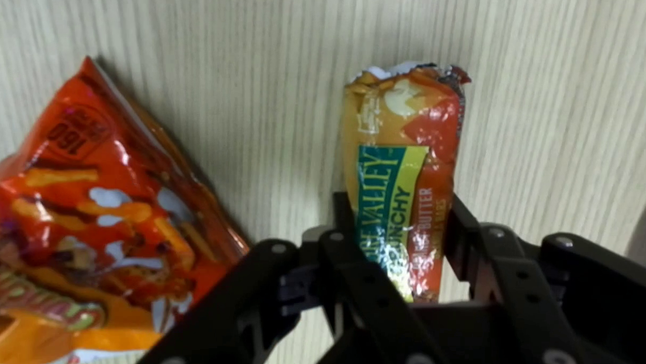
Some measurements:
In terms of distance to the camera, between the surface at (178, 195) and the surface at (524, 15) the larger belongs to the surface at (524, 15).
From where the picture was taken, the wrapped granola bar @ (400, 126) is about 5.3 in away.
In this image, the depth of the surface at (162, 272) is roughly 5.1 in.
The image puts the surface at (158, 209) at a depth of 5.2 in.
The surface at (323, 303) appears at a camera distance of 4.9 in.
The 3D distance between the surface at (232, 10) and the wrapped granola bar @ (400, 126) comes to 3.1 in.
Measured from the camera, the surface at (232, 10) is 5.9 in away.
